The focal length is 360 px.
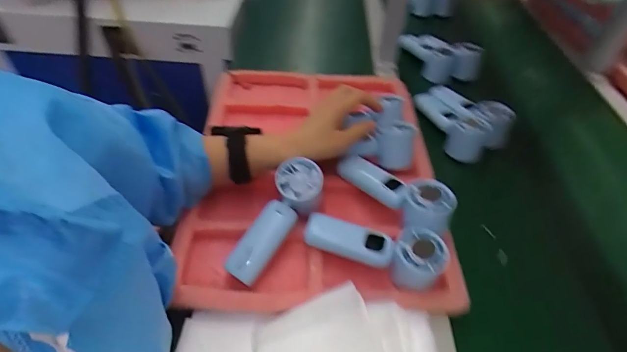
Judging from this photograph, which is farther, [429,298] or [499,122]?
[499,122]

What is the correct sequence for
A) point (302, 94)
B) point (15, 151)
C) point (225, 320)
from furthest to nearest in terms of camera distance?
1. point (302, 94)
2. point (225, 320)
3. point (15, 151)

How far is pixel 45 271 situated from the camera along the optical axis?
17.0 cm

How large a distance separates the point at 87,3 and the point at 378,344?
0.84 m

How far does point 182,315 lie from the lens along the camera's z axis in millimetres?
378

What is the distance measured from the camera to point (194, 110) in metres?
0.88

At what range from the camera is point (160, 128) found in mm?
392

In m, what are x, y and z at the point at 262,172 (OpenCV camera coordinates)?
(-0.065, -0.004, 0.456)

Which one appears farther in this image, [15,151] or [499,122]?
[499,122]

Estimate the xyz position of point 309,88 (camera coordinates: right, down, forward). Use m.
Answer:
(-0.006, -0.152, 0.623)

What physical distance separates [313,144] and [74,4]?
2.213 ft

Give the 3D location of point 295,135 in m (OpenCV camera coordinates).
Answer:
(-0.022, -0.049, 0.431)

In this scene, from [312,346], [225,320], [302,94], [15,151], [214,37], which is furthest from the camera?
[214,37]

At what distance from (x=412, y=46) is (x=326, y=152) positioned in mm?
355

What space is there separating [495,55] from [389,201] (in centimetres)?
48.4

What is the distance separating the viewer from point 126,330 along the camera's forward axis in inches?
9.82

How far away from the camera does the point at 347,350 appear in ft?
1.10

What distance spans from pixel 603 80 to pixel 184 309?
81.5cm

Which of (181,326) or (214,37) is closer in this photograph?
(181,326)

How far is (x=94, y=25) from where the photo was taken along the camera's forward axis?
0.77 meters

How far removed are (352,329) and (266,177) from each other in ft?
0.70

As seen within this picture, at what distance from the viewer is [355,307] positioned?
1.145 ft

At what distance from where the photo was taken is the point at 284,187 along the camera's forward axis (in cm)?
40.6
